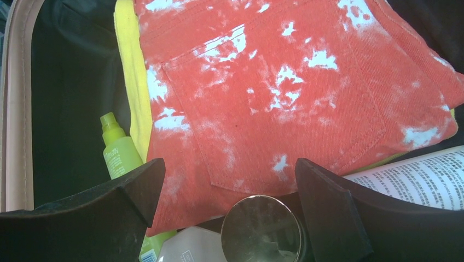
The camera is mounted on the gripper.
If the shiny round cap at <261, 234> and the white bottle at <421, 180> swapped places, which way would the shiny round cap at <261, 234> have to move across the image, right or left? right
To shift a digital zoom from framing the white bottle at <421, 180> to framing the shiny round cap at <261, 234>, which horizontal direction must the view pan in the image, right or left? left
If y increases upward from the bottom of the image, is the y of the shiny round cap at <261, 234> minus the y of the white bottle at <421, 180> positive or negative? negative
